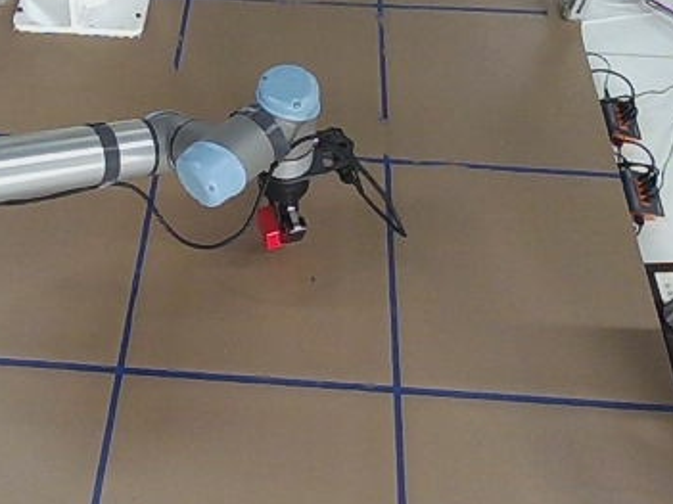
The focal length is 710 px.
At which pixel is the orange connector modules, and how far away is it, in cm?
(639, 181), 128.9 cm
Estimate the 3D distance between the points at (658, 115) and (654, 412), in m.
0.684
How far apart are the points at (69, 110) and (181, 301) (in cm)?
44.5
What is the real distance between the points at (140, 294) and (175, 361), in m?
0.121
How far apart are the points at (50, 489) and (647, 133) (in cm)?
124.4
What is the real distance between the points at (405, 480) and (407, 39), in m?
0.828
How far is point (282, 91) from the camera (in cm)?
83.5
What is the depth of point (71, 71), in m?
1.356
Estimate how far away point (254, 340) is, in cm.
104.9
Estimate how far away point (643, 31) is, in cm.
157.2
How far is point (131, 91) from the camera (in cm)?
133.1
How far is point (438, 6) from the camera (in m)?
1.468
